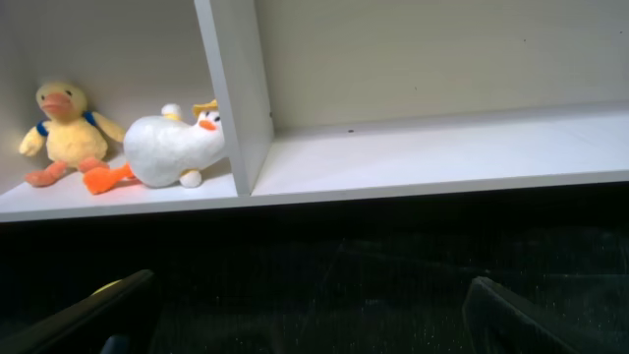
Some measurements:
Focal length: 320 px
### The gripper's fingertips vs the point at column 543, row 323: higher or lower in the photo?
higher

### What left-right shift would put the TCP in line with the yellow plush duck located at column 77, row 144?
29.9 cm left

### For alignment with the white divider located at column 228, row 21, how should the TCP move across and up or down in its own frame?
8.1 cm left, 6.3 cm up

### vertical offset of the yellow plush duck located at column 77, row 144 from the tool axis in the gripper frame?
7.5 cm down

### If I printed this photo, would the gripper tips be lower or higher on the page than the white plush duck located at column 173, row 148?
lower

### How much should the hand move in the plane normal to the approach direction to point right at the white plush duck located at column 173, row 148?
14.5 cm left, 5.2 cm down

